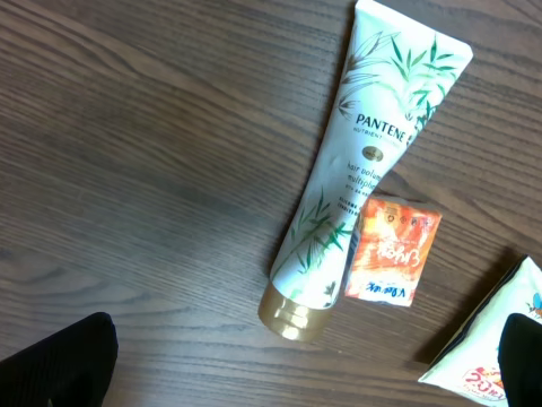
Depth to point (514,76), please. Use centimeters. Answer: It's 23.7 cm away.
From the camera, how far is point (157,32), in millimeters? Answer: Looks like 227 mm.
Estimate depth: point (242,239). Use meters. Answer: Close to 0.271 m.
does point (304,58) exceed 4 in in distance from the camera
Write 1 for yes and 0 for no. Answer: 1
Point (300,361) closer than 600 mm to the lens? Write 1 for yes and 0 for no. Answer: 1
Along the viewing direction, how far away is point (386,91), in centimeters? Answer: About 20.5 cm from the camera.
